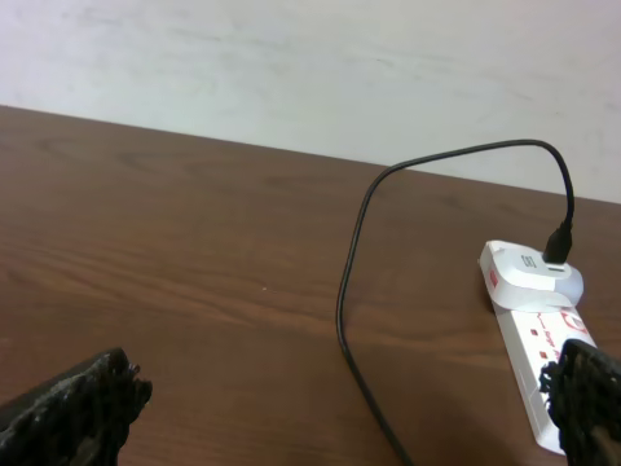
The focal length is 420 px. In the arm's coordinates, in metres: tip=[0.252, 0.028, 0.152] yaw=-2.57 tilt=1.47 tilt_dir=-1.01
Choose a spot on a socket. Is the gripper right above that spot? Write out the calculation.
Socket: pixel (540, 350)
Going straight down, the gripper lands: below the image
Error right in the image ~ 0.163 m
Error up in the image ~ 0.155 m
Image right, in the arm's axes = (cos(yaw), sin(yaw)) = (cos(-2.57), sin(-2.57)) = (-0.841, -0.541)
Image up, in the arm's axes = (-sin(yaw), cos(yaw)) = (0.541, -0.841)
Move = error right * image right + error up * image up = 0.163 * (-0.841, -0.541) + 0.155 * (0.541, -0.841) = (-0.053, -0.219) m
Target = tip + move = (0.252, 0.028) + (-0.053, -0.219) = (0.199, -0.191) m
Distance to move = sqrt((-0.053)**2 + (-0.219)**2) = 0.225 m
Lined up (within 0.02 m)? 0.225 >= 0.02, so no
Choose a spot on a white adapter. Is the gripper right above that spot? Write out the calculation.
White adapter: pixel (527, 269)
Going straight down, the gripper lands: below the image
Error right in the image ~ 0.162 m
Error up in the image ~ 0.208 m
Image right, in the arm's axes = (cos(yaw), sin(yaw)) = (cos(-2.57), sin(-2.57)) = (-0.841, -0.541)
Image up, in the arm's axes = (-sin(yaw), cos(yaw)) = (0.541, -0.841)
Move = error right * image right + error up * image up = 0.162 * (-0.841, -0.541) + 0.208 * (0.541, -0.841) = (-0.024, -0.263) m
Target = tip + move = (0.252, 0.028) + (-0.024, -0.263) = (0.228, -0.235) m
Distance to move = sqrt((-0.024)**2 + (-0.263)**2) = 0.264 m
Lined up (within 0.02 m)? 0.264 >= 0.02, so no
